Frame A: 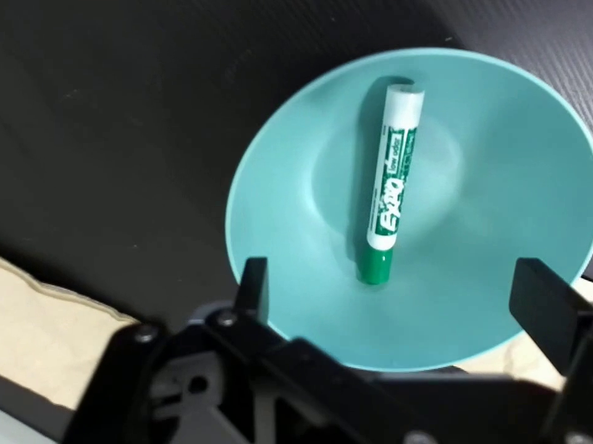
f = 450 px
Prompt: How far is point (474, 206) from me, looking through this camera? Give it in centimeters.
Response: Roughly 27.5 centimeters from the viewpoint.

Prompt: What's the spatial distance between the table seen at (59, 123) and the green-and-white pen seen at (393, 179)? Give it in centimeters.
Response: 18.5 centimeters

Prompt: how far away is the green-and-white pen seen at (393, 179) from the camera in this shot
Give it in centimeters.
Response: It's 23.9 centimeters away.

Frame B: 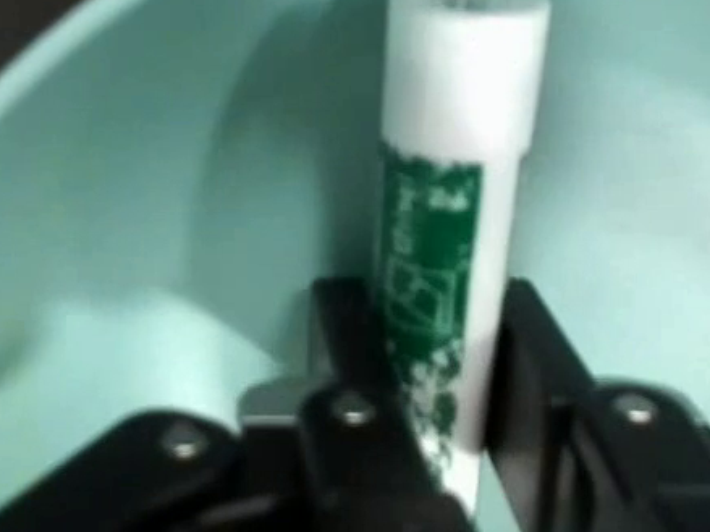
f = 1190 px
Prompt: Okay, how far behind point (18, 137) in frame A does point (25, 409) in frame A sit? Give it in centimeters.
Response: 12.4 centimeters more distance.

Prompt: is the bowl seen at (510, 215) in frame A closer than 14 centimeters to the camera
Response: No.

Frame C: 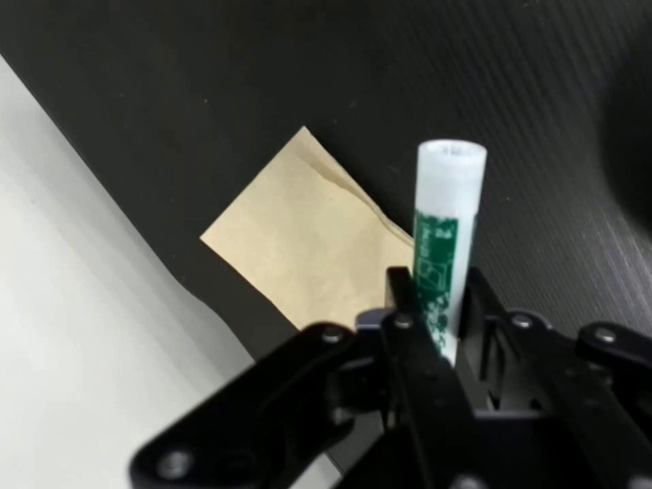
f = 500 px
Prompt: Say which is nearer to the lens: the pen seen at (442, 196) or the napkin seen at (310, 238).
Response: Pretty sure it's the pen.

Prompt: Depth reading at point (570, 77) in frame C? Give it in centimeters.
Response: 24.3 centimeters, roughly.

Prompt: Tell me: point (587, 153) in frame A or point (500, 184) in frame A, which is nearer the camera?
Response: Going with point (587, 153) in frame A.

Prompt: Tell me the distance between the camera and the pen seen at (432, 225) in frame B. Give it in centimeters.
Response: 14.6 centimeters from the camera.

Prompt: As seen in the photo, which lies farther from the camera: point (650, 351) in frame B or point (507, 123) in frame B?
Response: Looks like point (650, 351) in frame B.

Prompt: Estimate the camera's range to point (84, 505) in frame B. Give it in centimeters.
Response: Approximately 10.7 centimeters.

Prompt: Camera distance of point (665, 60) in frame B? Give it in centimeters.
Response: Depth: 16.4 centimeters.

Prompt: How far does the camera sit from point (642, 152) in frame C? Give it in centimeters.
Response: Roughly 25.0 centimeters from the viewpoint.

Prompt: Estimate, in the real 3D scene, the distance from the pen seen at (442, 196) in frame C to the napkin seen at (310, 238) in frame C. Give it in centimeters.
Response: My estimate is 18.8 centimeters.

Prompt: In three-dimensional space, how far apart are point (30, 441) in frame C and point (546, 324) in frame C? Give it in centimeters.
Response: Close to 38.7 centimeters.

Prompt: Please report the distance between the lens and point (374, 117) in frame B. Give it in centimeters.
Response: Its depth is about 16.1 centimeters.

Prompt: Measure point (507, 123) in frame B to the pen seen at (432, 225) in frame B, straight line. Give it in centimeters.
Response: Around 1.5 centimeters.

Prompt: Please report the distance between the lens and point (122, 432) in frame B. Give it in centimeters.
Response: The camera is 11.9 centimeters from point (122, 432) in frame B.

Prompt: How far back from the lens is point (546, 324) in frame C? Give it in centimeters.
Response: 12.6 centimeters or so.

